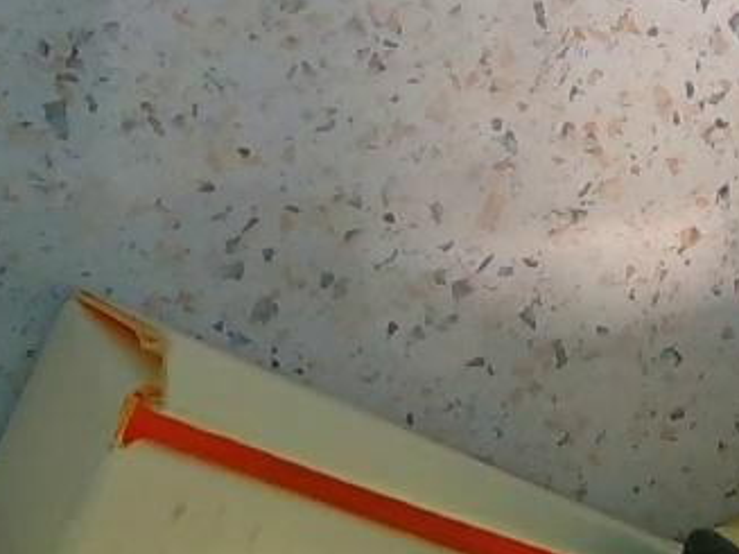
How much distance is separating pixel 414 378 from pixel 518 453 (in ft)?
0.08

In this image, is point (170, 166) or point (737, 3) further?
point (737, 3)

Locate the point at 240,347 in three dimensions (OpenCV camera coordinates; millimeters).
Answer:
(-17, 9, 115)

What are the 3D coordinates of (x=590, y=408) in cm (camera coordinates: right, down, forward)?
(3.4, 2.0, 14.1)

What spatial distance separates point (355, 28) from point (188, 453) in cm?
6.2

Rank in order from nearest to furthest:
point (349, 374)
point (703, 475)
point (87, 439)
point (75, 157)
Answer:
point (87, 439) → point (75, 157) → point (349, 374) → point (703, 475)

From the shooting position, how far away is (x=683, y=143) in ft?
0.45

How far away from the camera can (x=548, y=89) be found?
12.4 centimetres

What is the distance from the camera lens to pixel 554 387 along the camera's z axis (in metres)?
0.14

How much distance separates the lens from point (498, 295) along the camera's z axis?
0.13 meters

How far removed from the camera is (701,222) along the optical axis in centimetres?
14.2

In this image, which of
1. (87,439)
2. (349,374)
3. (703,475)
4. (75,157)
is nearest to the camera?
(87,439)

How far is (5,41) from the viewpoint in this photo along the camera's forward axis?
0.09m

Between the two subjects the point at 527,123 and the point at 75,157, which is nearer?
the point at 75,157

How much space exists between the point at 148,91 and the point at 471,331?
5.7 cm

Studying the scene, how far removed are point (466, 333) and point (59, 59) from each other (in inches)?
2.63

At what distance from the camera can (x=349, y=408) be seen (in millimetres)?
121

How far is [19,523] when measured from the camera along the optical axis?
81 mm

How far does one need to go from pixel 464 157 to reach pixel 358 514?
0.06 meters

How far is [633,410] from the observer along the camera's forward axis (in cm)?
14.5

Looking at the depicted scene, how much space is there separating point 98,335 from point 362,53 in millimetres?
49

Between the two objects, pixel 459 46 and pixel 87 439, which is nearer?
pixel 87 439

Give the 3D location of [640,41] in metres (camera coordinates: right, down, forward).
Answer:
(0.039, -0.034, 0.128)
